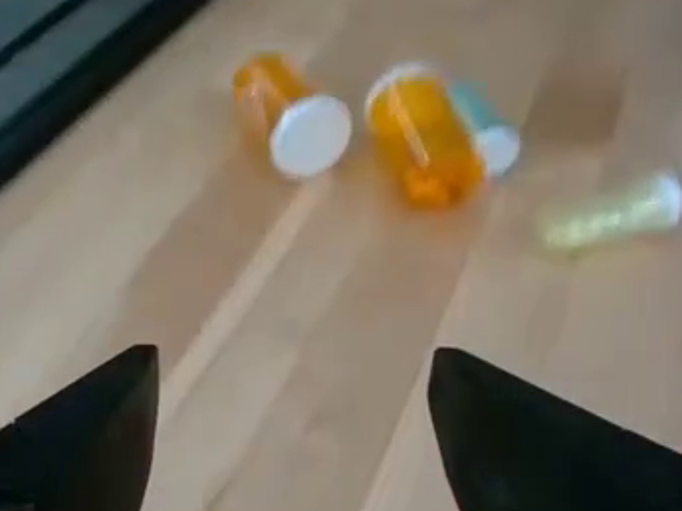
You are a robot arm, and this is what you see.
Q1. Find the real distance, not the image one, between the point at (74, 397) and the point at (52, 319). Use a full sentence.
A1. The point at (74, 397) and the point at (52, 319) are 9 inches apart.

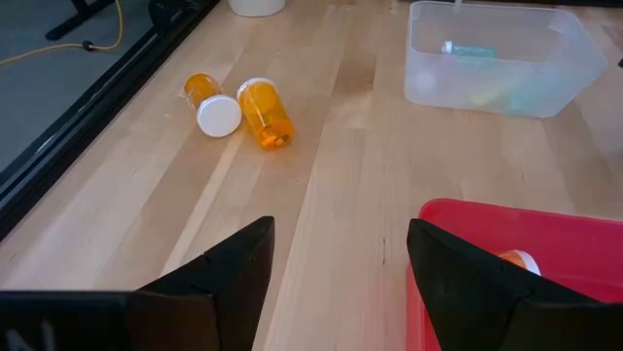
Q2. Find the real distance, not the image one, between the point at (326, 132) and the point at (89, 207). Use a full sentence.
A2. The point at (326, 132) and the point at (89, 207) are 9 inches apart.

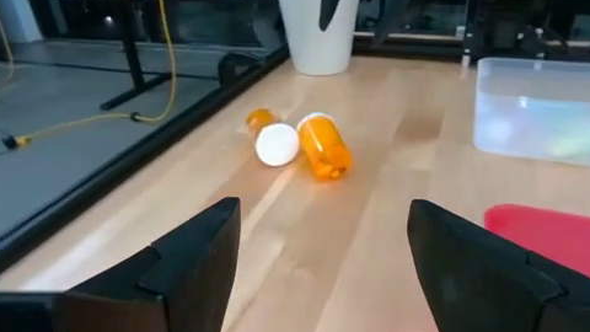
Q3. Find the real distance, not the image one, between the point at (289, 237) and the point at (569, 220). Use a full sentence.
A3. The point at (289, 237) and the point at (569, 220) are 8 inches apart.

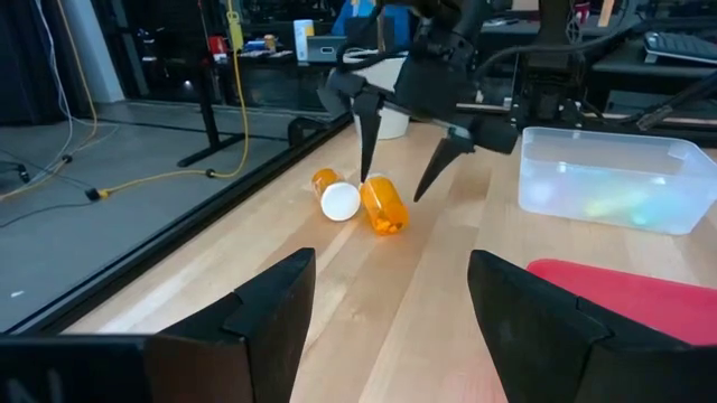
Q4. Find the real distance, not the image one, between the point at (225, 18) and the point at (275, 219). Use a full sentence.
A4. The point at (225, 18) and the point at (275, 219) are 90 inches apart.

